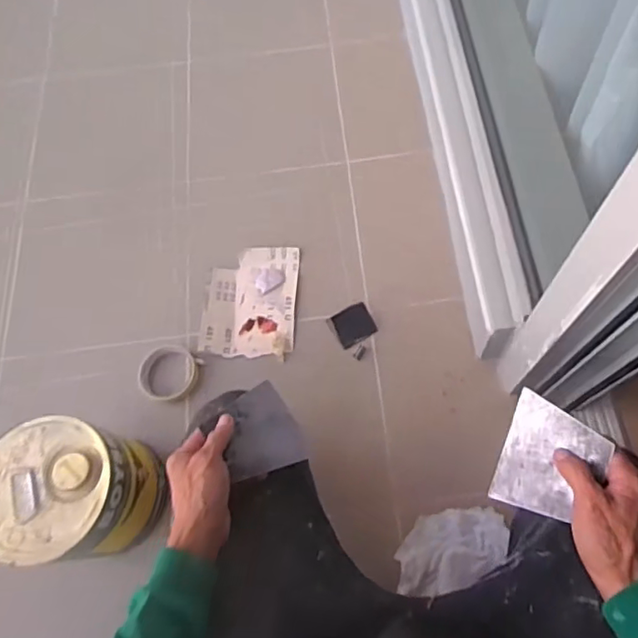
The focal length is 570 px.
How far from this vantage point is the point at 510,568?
581 millimetres

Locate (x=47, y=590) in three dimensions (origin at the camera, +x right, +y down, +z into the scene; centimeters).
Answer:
(-45.6, 45.7, 108.4)

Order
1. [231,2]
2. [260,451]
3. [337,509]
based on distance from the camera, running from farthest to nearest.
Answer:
1. [231,2]
2. [337,509]
3. [260,451]

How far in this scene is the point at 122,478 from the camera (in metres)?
0.728

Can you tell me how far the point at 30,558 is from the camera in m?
0.678

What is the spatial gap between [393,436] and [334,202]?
0.430 metres

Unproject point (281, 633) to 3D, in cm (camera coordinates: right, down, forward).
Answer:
(-2.8, 27.8, 55.1)

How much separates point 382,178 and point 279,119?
0.246 m

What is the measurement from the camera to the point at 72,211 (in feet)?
3.458

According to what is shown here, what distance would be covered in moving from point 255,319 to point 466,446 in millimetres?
386

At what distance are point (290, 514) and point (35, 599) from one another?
0.673m

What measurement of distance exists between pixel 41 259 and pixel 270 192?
1.342ft

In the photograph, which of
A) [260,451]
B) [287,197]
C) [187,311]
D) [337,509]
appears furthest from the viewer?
[287,197]

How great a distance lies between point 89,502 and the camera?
68.7cm

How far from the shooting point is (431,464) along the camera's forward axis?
2.790 feet

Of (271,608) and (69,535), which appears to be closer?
(271,608)

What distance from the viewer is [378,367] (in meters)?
0.899

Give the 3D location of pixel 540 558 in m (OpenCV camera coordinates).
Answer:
(0.222, 0.233, 0.572)

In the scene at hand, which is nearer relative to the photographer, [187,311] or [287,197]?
[187,311]

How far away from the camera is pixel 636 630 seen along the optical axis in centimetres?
42.8

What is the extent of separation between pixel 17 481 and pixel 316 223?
59.3 centimetres

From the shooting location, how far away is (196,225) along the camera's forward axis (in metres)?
1.049

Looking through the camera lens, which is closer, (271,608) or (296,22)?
(271,608)
